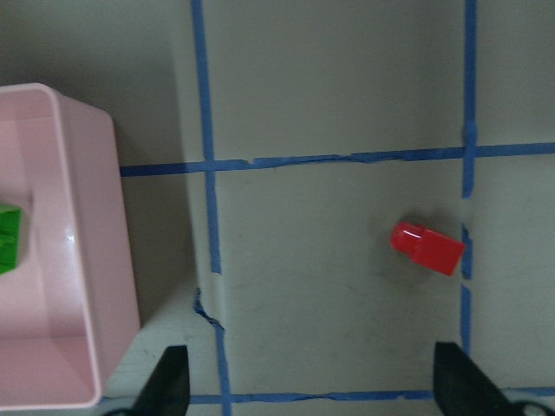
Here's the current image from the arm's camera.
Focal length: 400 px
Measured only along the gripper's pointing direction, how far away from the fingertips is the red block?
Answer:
184 mm forward.
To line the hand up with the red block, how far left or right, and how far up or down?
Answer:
Shift it 115 mm to the right and 5 mm up.
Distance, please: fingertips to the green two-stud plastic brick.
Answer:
I estimate 342 mm.
